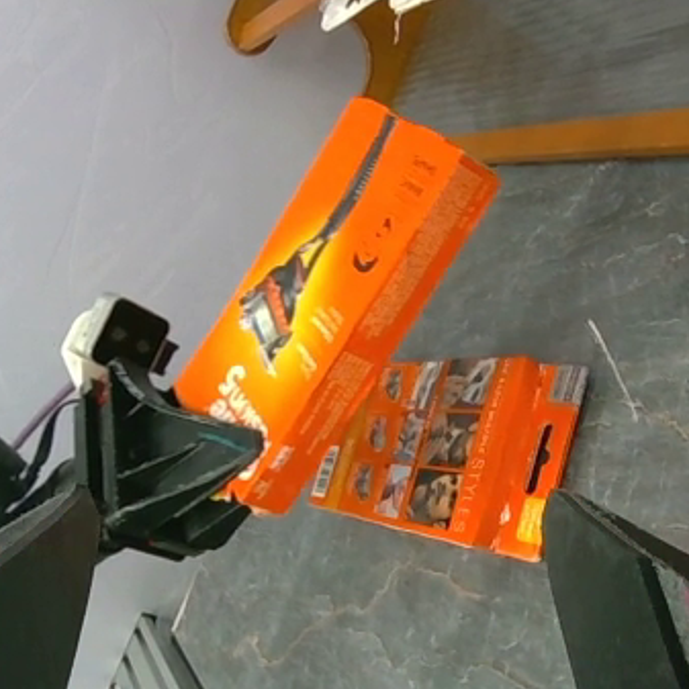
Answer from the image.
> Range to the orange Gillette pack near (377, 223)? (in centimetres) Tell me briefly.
Roughly 33.2 cm from the viewpoint.
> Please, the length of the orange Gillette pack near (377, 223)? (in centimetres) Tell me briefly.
15.0 cm, roughly.
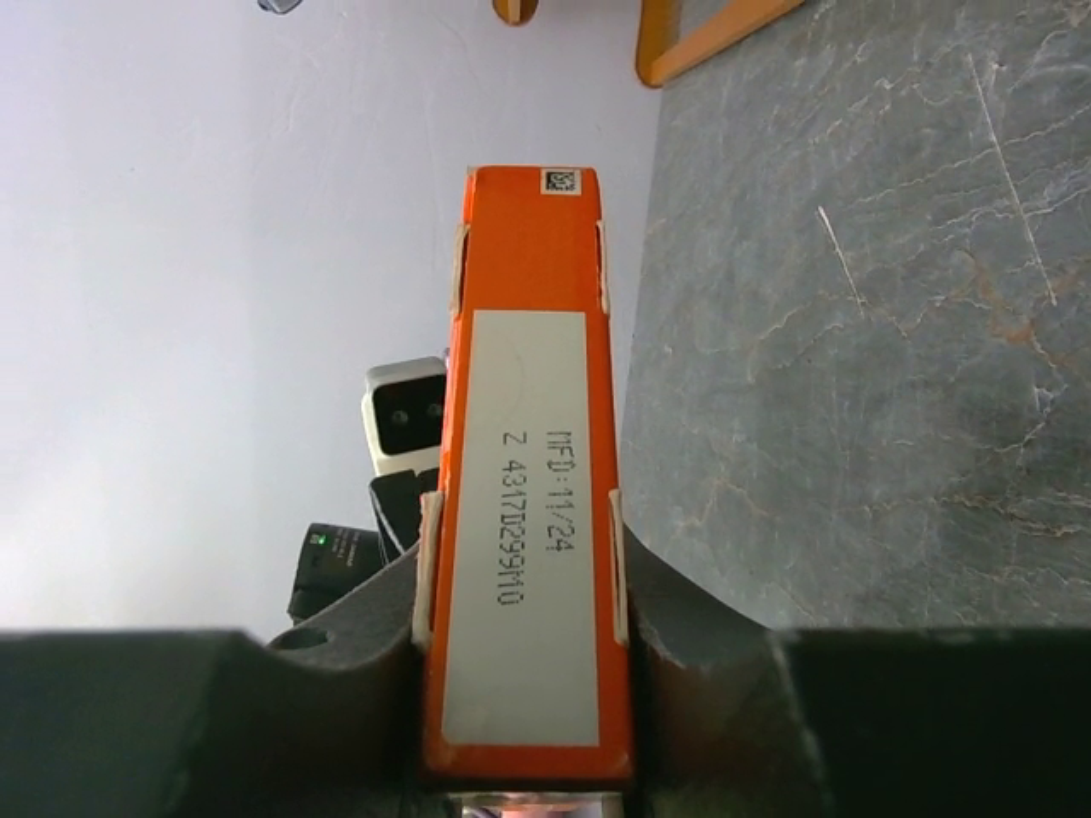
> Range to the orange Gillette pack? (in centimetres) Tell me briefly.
Roughly 7.4 cm from the viewpoint.
